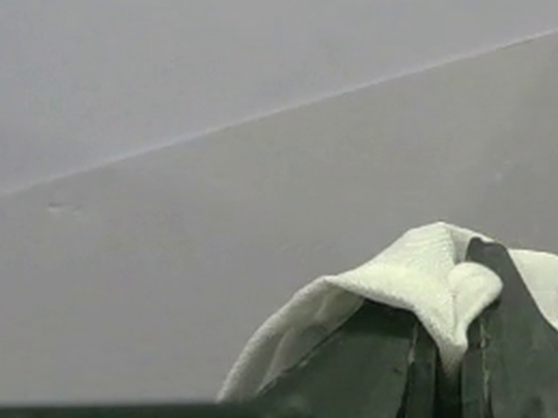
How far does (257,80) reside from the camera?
0.797 metres

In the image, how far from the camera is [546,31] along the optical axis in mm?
876

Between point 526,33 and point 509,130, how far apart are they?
0.316 ft

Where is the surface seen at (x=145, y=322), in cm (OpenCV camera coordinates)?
(-10.6, 9.2, 82.0)

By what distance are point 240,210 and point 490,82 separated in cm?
26.6

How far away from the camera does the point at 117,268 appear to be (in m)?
0.800

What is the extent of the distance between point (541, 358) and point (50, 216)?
71.4cm

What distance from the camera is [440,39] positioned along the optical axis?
842mm

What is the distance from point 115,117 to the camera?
0.770 metres

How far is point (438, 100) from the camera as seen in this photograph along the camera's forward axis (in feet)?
2.806

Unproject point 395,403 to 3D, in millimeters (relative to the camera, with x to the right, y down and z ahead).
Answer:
(10, 17, 80)

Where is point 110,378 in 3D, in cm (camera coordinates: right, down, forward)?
(-13.3, 13.8, 82.2)

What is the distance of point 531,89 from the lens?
2.906ft

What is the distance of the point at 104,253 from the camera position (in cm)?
79.4

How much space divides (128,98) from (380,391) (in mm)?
704

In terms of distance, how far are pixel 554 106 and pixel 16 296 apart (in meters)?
0.516

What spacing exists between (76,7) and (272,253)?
0.263 metres

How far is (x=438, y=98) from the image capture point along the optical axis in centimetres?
85.5
